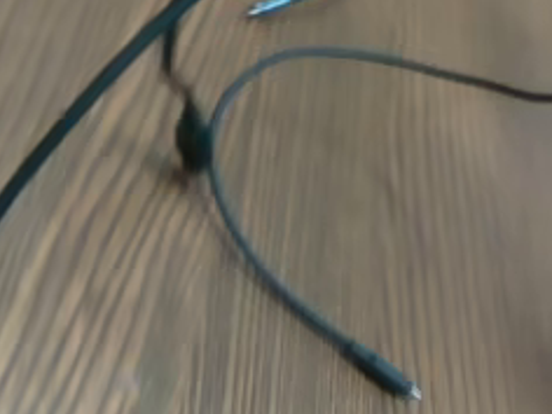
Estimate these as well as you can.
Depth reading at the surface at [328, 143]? About 425 mm
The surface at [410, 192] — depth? About 443 mm
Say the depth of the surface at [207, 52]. About 408 mm
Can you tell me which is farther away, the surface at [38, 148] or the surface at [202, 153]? The surface at [202, 153]
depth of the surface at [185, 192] About 345 mm
